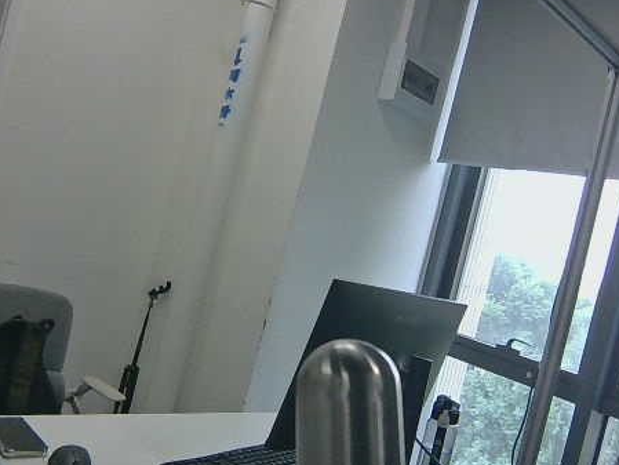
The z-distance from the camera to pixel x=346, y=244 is 2.73 m.
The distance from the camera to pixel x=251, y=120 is 2.70 m.
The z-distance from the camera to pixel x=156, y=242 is 2.91 m.
